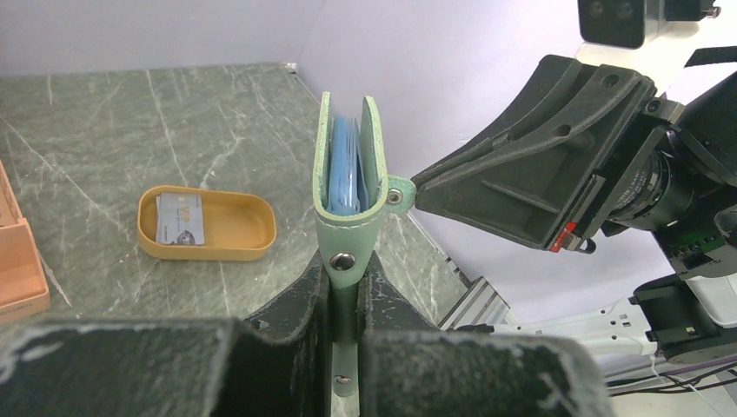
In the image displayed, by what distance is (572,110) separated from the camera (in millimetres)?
184

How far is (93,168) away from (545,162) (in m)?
0.60

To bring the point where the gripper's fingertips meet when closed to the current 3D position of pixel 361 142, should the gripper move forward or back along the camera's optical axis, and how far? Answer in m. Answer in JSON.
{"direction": "back", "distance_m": 0.024}

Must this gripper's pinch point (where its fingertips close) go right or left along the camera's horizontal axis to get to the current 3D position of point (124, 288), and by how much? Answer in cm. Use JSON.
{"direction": "left", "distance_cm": 30.4}

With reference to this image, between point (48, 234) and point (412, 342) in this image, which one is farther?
point (48, 234)

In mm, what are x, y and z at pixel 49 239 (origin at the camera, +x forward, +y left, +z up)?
(463, 397, -36)

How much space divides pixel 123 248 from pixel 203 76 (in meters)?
0.42

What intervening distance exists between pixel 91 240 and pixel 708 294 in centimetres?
72.0

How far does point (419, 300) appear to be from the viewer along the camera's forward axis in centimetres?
72.5

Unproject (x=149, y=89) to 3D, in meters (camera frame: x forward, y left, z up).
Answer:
(0.675, 0.395, 0.220)

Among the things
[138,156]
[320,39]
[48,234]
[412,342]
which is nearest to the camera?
[412,342]

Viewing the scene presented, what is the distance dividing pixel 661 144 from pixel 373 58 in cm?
70.4

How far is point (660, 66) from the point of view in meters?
0.19

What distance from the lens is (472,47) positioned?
701mm

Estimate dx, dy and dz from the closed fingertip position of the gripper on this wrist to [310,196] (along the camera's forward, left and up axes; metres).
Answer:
(0.581, 0.104, 0.045)

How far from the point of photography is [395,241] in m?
0.78

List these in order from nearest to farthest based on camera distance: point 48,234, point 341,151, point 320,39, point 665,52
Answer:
point 341,151 → point 665,52 → point 48,234 → point 320,39

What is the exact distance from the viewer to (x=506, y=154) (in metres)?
0.18

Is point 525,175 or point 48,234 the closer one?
point 525,175

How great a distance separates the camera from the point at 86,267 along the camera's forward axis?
0.47m

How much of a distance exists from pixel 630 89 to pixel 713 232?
151mm

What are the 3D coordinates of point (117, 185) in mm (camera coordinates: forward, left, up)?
(546, 367, 37)

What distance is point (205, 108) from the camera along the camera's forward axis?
28.30 inches

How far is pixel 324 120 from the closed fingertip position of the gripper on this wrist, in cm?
5.4

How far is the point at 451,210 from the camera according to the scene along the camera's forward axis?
0.20 m

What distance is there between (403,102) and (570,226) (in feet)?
2.21

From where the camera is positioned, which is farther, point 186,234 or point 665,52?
point 186,234
